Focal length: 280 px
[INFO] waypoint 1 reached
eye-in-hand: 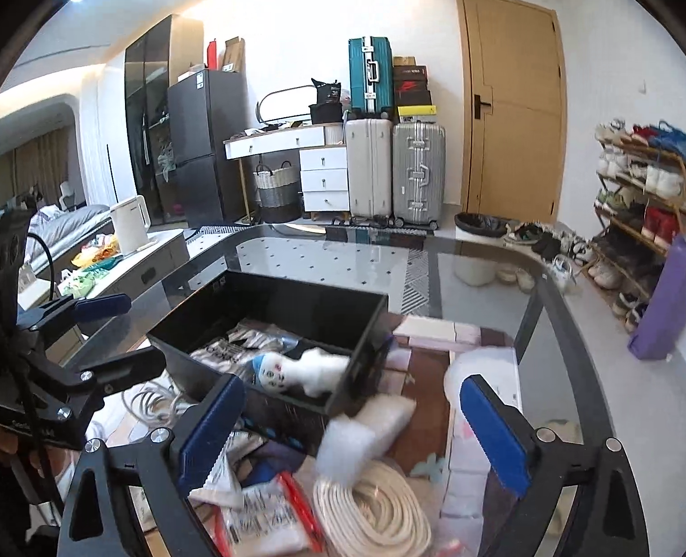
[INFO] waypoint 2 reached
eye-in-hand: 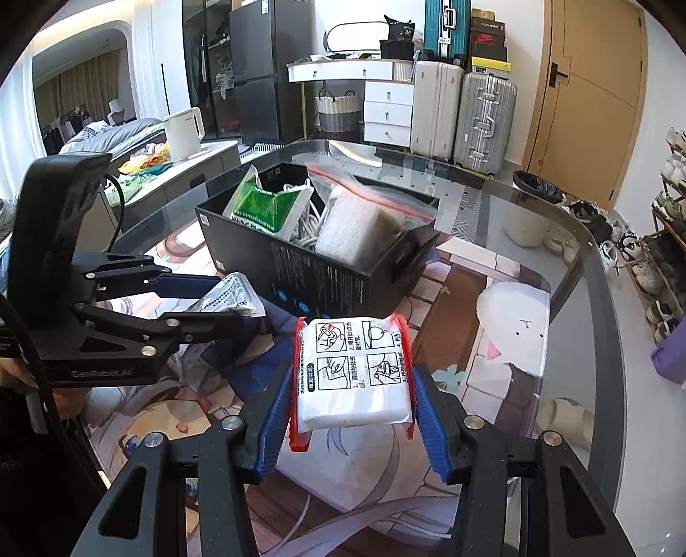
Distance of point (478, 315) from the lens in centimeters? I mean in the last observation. 21.6 cm
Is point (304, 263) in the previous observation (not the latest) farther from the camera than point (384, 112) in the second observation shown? no
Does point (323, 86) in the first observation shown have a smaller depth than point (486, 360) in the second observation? no
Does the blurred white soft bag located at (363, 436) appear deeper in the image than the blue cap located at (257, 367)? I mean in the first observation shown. no
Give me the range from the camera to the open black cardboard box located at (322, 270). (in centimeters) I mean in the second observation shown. 16.1 cm
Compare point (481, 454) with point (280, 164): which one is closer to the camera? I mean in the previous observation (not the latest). point (481, 454)
